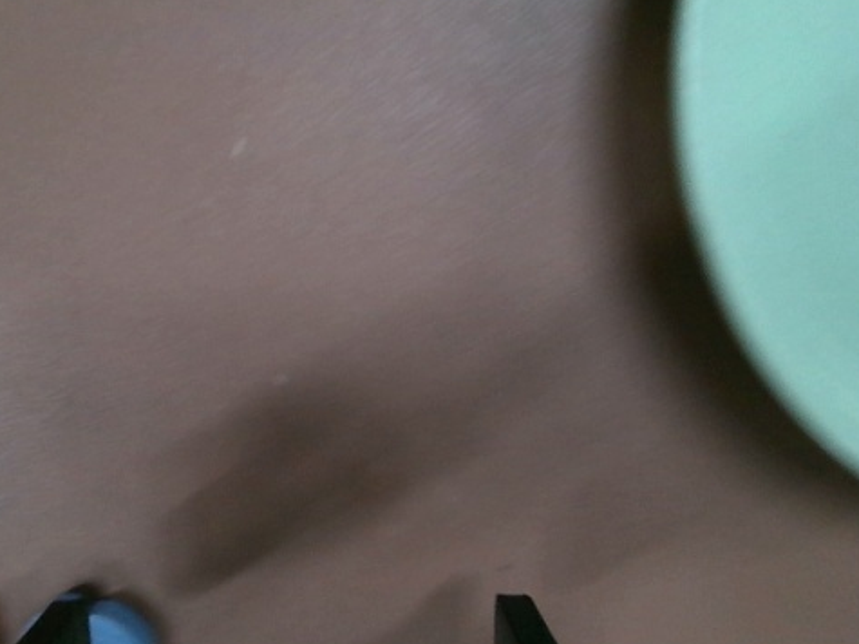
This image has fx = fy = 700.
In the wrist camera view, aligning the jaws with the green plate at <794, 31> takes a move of 10.6 cm right and 12.9 cm up.
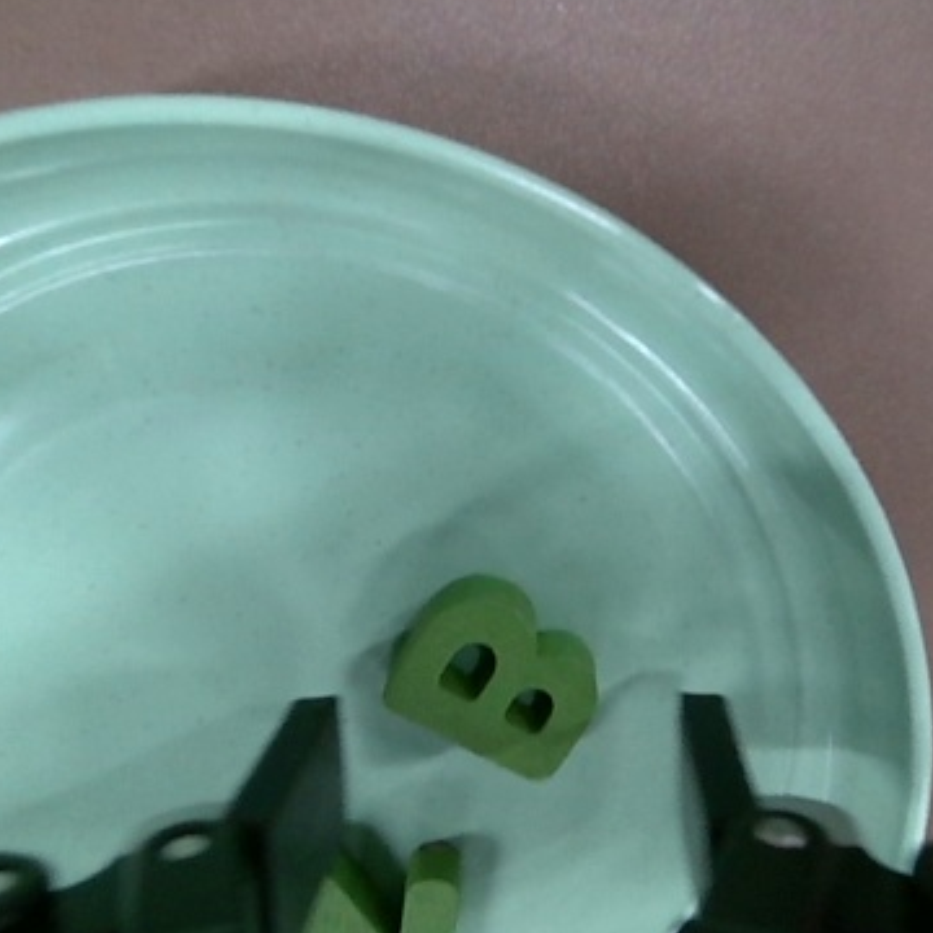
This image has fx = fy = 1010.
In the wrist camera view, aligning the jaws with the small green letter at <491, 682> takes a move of 0.2 cm left and 1.3 cm up.
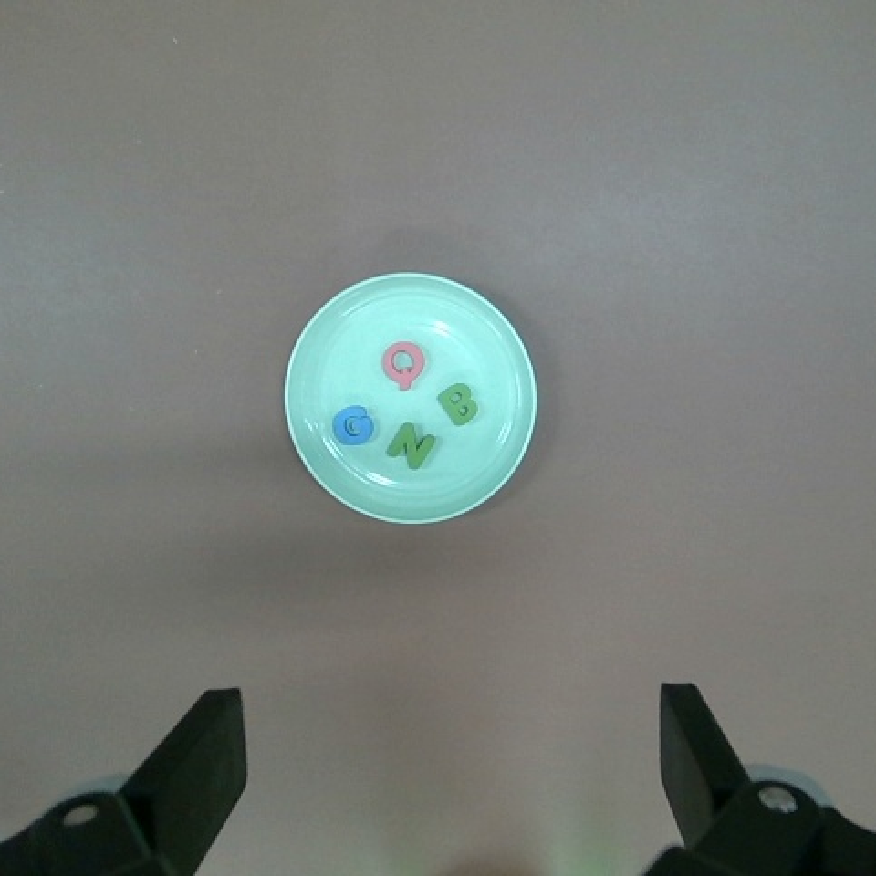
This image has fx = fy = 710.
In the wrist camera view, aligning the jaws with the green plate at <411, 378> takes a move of 5.6 cm left and 6.2 cm up.
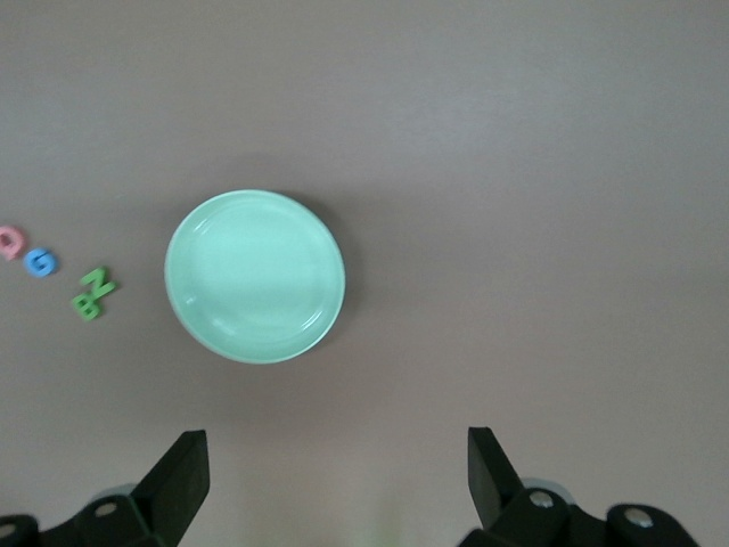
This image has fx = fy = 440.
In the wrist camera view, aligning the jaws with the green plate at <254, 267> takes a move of 11.5 cm left and 2.9 cm up.
